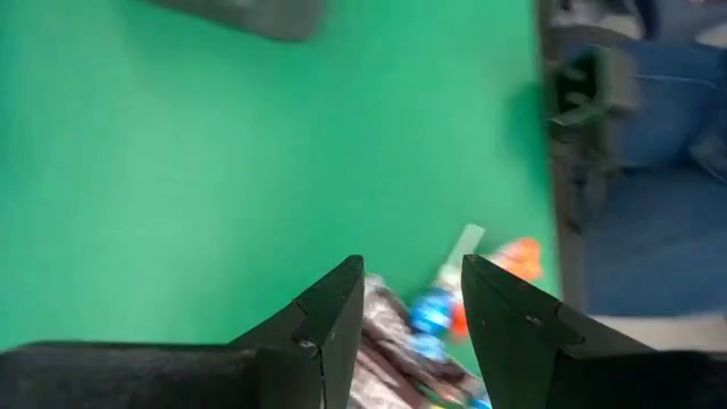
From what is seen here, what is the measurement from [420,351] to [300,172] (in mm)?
119

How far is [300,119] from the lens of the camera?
21.7 cm

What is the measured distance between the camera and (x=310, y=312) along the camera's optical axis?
68 millimetres

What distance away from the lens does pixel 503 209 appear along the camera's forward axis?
251 millimetres

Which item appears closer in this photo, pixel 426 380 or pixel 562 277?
pixel 426 380

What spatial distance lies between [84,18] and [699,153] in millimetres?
650

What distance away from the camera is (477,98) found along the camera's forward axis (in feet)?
0.858

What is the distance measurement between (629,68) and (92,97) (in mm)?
318

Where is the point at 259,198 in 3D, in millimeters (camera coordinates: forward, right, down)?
(202, -59, -6)

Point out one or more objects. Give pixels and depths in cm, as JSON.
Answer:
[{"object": "blue-wrapped sweet", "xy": [432, 312], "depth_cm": 20.0}]

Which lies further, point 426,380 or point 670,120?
point 670,120

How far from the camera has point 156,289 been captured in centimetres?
17.8

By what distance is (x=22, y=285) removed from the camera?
0.534 feet

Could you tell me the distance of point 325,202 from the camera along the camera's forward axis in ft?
0.697

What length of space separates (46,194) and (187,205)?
0.062m

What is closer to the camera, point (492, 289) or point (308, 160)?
point (492, 289)

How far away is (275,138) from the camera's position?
0.211 metres

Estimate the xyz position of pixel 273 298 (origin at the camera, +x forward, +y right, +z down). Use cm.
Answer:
(19.5, -5.0, 4.7)
